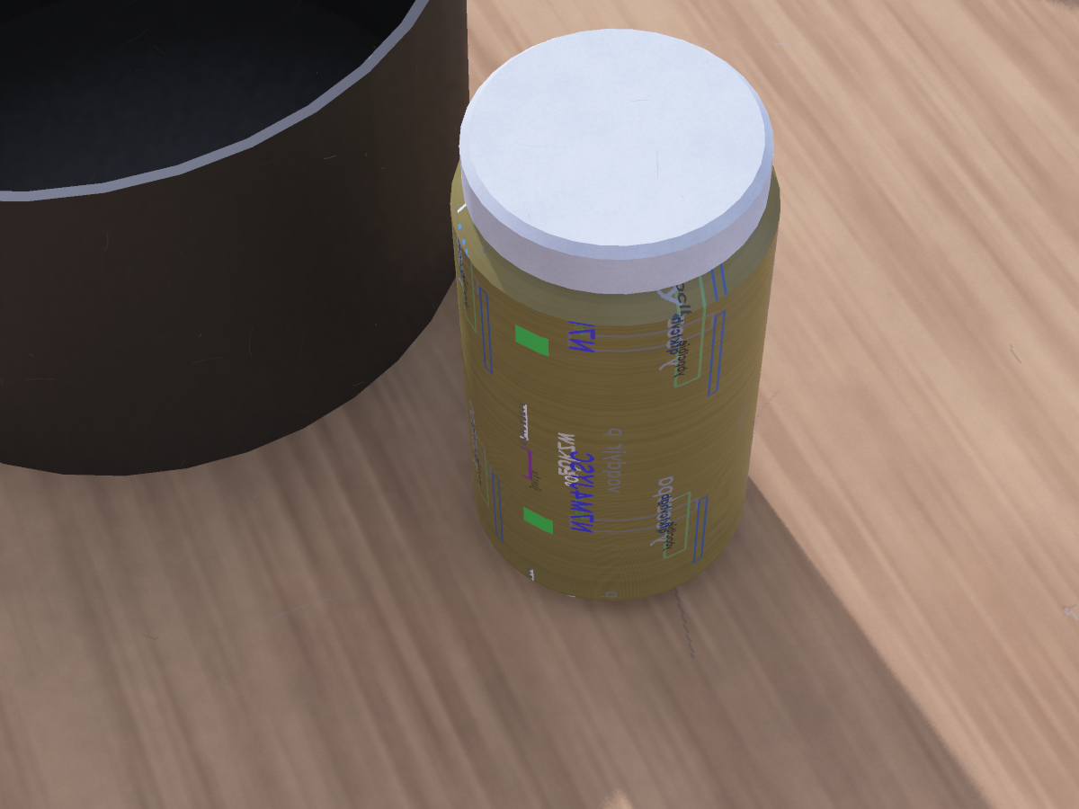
[request] For the surface at [592, 671] and the jar at pixel [613, 306], which is farther from the camera?
[reply] My answer is the surface at [592, 671].
[request] what depth is the surface at [976, 163] at
[reply] Maybe 595 mm.
[request] What's the depth to the surface at [459, 407]?
[reply] 545 mm.
[request] Depth estimate for the surface at [514, 448], please.
[reply] The camera is 461 mm from the surface at [514, 448].
[request] Estimate depth: the surface at [429, 274].
[reply] I'd say 547 mm.
[request] What's the camera depth reading for the surface at [1026, 55]?
[reply] About 621 mm.
[request] How far does the surface at [865, 76] lie from the point of view of this shot?
[reply] Roughly 617 mm.
